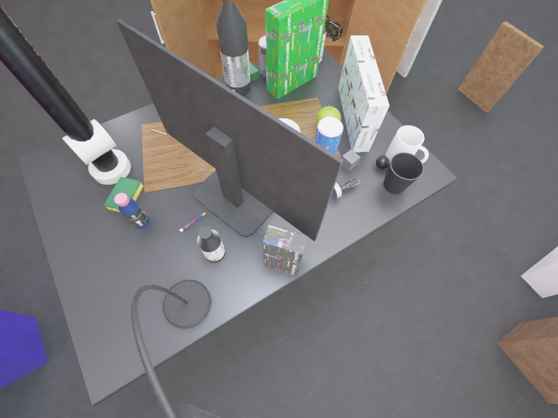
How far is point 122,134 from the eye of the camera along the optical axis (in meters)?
0.994

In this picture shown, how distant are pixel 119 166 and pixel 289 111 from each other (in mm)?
562

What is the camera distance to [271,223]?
0.863 metres

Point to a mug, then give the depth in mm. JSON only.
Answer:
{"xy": [409, 138], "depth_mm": 940}

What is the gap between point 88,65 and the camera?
2.277 metres

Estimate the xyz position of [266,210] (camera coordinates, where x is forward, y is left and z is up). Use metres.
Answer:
(0.867, 0.034, -0.005)

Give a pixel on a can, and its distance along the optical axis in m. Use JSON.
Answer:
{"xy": [329, 133], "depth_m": 0.869}

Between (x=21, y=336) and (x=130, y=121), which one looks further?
(x=21, y=336)

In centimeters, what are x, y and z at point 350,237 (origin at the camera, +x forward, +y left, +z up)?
(84.9, -19.6, -7.7)

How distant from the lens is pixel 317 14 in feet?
2.987

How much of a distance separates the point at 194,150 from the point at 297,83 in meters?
0.476

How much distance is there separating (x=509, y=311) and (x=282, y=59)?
160.4 cm

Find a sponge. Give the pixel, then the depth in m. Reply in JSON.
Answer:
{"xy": [125, 187], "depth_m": 0.875}

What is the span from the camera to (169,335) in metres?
0.727

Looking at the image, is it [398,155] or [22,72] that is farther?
[398,155]

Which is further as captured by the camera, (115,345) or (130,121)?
(130,121)

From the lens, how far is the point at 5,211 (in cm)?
173.1

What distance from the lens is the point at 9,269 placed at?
1.583m

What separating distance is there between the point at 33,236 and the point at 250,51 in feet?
5.971

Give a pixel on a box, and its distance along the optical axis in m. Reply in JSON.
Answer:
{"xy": [362, 94], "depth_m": 0.855}

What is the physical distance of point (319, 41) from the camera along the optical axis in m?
1.004
